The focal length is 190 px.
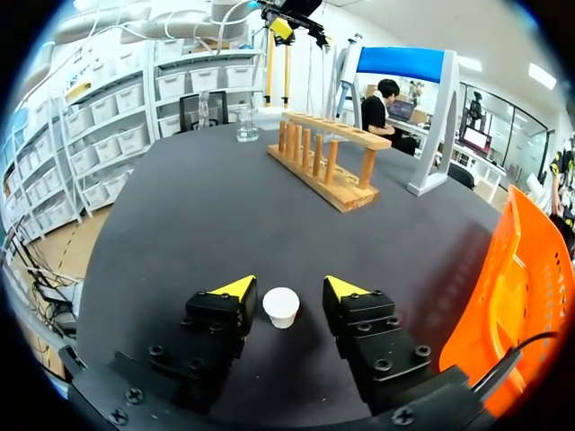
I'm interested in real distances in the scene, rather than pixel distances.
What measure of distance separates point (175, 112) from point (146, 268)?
201.5 cm

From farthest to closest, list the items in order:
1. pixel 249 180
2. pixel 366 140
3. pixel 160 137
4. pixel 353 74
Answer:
pixel 160 137 → pixel 353 74 → pixel 249 180 → pixel 366 140

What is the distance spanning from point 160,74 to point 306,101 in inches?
79.04

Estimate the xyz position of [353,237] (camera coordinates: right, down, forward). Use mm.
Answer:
(63, 28, 185)

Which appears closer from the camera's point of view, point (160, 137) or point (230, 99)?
point (160, 137)

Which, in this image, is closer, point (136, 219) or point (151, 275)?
point (151, 275)

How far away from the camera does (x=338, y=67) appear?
363 millimetres

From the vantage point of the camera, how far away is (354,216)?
8.34 inches

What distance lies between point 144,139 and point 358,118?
6.188ft

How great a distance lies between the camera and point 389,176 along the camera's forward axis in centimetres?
31.2

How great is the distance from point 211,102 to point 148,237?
1.675 meters

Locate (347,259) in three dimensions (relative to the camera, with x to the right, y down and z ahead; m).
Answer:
(0.050, 0.044, 0.161)

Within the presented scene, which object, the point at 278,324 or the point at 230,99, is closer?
the point at 278,324

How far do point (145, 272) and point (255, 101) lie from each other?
2.313 meters

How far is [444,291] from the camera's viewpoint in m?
0.120

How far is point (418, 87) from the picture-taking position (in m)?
3.266

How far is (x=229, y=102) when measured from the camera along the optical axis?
1750 millimetres

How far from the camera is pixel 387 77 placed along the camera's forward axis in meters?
2.781

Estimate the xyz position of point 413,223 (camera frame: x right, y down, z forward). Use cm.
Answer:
(15.3, 1.7, 20.2)

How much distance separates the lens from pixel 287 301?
101 mm

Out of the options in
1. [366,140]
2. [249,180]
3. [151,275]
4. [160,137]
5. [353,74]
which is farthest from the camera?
[160,137]

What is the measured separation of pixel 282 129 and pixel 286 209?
0.578 feet

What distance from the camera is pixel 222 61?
157.0cm
